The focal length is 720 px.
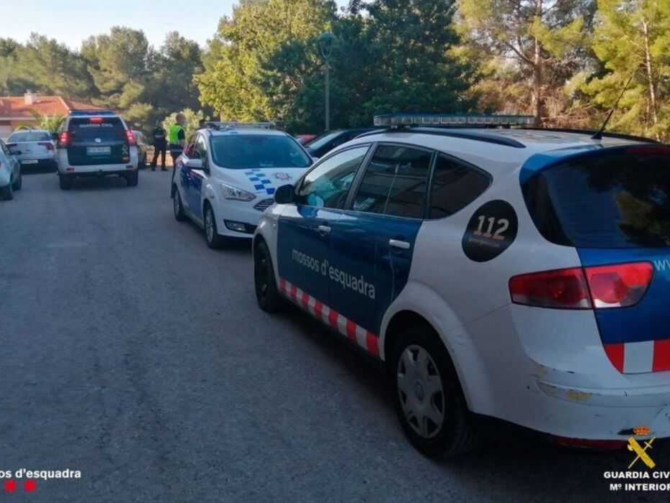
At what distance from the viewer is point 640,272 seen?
3.20m

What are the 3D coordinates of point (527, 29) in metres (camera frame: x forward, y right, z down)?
(30.13, 8.02, -9.27)

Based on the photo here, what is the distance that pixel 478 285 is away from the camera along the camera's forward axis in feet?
11.5

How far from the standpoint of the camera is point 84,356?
5755 mm

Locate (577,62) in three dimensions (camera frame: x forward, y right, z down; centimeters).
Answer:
(2959, 993, -771)

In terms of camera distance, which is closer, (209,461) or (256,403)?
(209,461)

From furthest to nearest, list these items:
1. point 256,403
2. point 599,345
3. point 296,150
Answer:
1. point 296,150
2. point 256,403
3. point 599,345

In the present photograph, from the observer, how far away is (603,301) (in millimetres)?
3151

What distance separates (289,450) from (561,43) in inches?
1064

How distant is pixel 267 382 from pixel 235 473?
54.1 inches

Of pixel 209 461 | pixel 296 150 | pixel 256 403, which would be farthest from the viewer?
pixel 296 150

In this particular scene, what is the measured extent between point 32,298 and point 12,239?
13.2 feet

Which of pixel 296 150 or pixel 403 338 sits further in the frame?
pixel 296 150

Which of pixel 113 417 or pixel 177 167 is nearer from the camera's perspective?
pixel 113 417

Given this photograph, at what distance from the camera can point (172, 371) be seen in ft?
17.9

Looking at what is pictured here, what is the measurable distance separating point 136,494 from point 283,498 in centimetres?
76

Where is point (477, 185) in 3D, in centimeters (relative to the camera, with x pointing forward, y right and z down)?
(382, 76, -35)

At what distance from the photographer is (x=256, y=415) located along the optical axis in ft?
15.2

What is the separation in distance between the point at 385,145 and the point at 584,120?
2639 centimetres

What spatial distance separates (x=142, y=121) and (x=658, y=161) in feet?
212

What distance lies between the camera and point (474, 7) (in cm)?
3018

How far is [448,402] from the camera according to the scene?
377 centimetres

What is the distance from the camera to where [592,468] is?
3.92 metres
